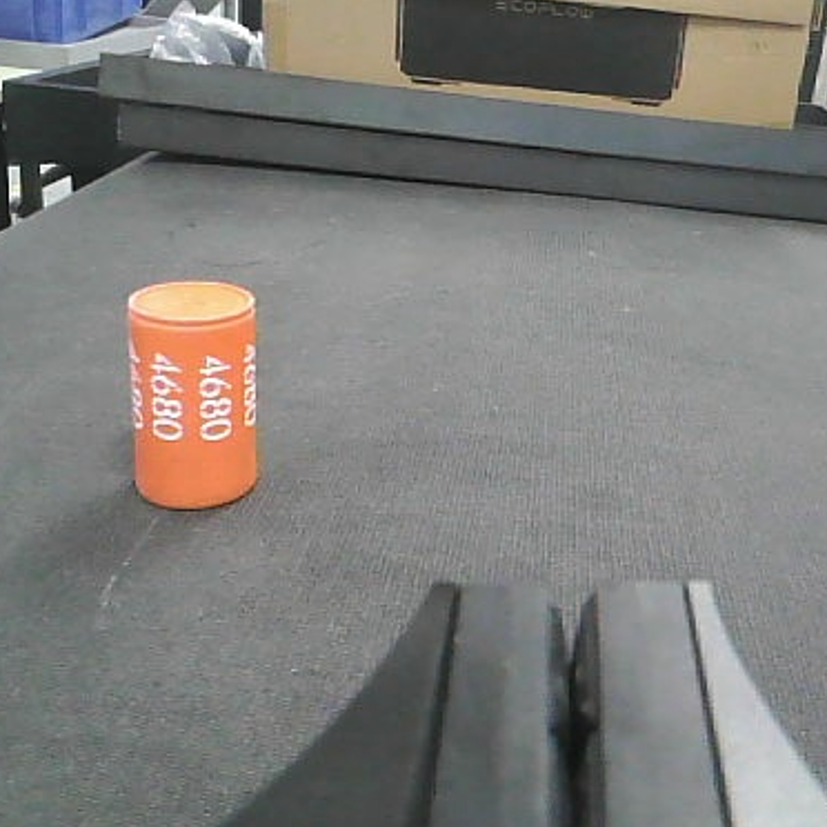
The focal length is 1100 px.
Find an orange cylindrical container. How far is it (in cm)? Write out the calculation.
Pixel: (192, 325)
Opposite edges: (190, 282), (196, 507)
Size in pixels = sqrt((196 - 190)^2 + (507 - 282)^2) = 225 px
Real size ≈ 8.5 cm
Distance = focal length * real size / size in pixels = 1100 * 8.5 / 225 = 41.6 cm
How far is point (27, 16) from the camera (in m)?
1.409
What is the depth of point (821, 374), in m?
0.613
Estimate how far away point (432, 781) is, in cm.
8.0
